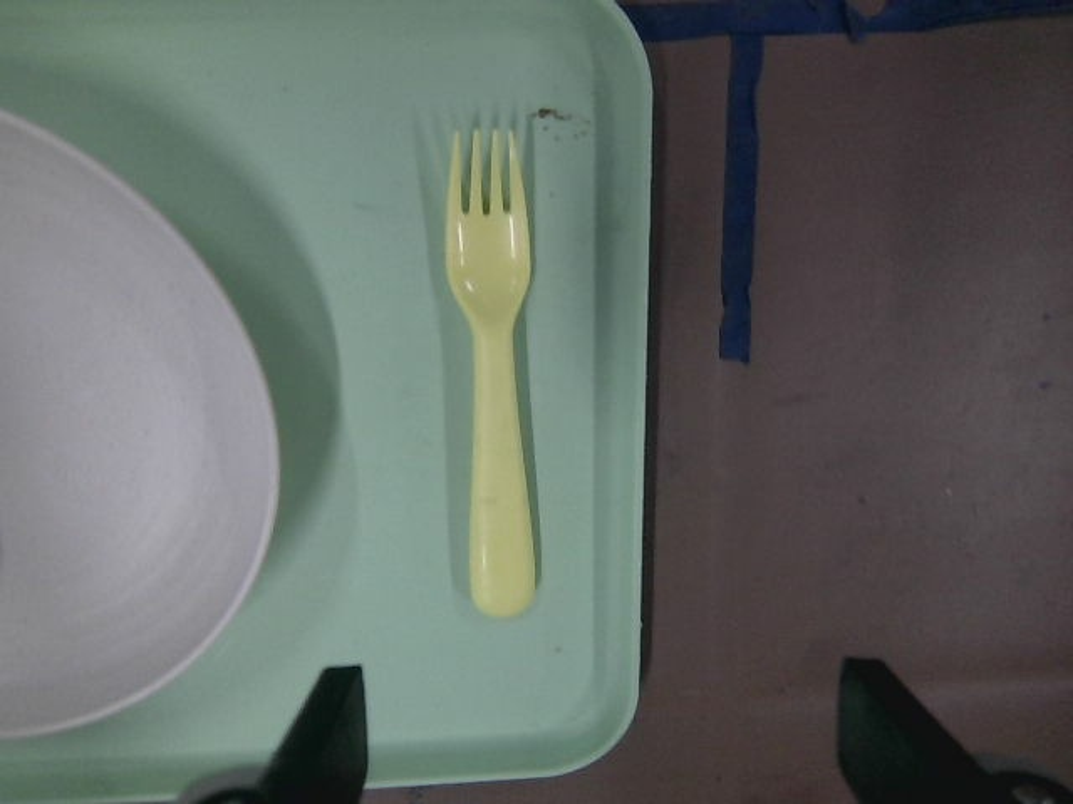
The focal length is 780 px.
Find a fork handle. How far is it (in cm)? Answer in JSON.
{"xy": [500, 526], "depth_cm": 25.8}
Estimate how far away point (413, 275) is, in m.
0.239
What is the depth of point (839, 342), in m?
0.257
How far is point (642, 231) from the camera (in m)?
0.234
